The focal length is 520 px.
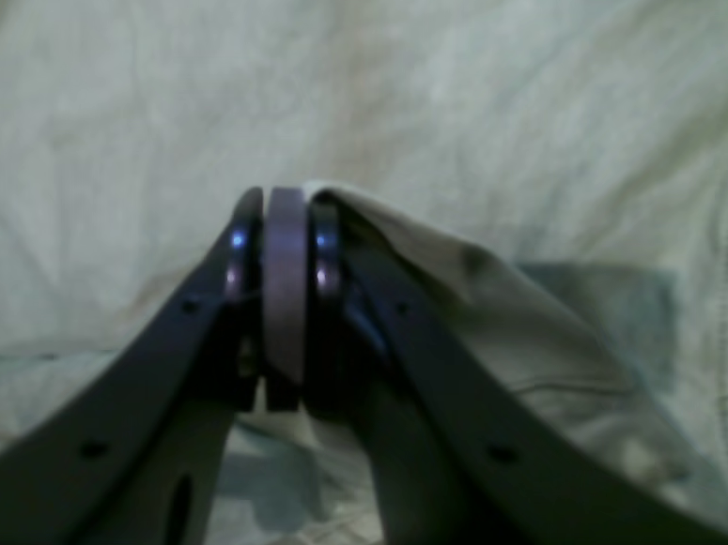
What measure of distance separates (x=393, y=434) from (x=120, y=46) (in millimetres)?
190

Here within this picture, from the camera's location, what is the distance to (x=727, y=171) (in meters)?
0.14

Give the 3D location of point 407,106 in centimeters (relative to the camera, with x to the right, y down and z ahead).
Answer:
(1.3, -5.2, 16.4)

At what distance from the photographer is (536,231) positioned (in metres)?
0.16

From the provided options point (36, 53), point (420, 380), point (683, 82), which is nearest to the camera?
point (420, 380)

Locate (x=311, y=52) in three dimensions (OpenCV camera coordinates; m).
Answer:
(-0.018, -0.073, 0.170)

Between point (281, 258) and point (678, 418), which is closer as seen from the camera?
point (281, 258)

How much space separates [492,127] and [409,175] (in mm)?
28

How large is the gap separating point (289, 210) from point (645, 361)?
0.357 feet

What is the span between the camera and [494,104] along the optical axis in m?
0.16

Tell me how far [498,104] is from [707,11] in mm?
52

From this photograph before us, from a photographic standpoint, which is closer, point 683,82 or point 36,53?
point 683,82

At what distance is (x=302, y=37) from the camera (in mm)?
171

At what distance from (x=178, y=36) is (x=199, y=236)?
7.6cm

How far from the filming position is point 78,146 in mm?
205

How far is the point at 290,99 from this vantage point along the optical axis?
6.87 inches

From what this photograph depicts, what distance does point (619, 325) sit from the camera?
15.1 centimetres

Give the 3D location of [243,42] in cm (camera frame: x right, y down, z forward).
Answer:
(-4.3, -8.1, 17.7)

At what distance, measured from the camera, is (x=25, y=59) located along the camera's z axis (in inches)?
8.18

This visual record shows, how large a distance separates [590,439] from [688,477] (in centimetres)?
2.8

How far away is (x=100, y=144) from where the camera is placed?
20.1 centimetres

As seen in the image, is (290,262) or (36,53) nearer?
(290,262)

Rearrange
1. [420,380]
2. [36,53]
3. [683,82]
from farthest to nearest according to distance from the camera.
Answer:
1. [36,53]
2. [683,82]
3. [420,380]
